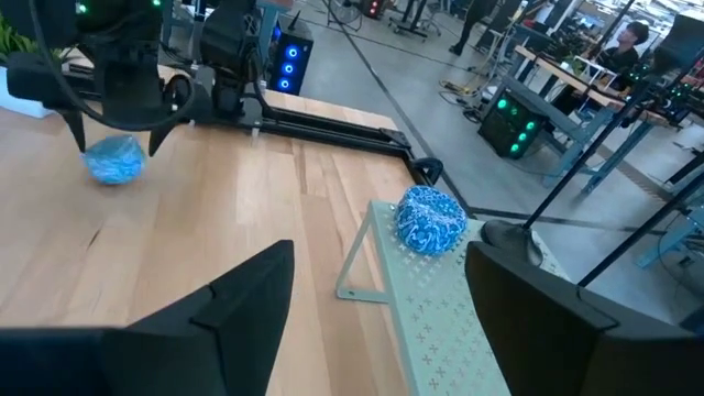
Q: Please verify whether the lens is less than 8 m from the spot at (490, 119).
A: Yes.
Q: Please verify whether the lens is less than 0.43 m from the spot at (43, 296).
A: Yes.
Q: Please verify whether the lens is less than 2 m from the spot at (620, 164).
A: No.
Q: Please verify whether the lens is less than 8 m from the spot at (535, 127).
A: Yes.
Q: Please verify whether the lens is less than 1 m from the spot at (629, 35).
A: No.
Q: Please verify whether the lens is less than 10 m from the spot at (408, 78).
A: Yes.
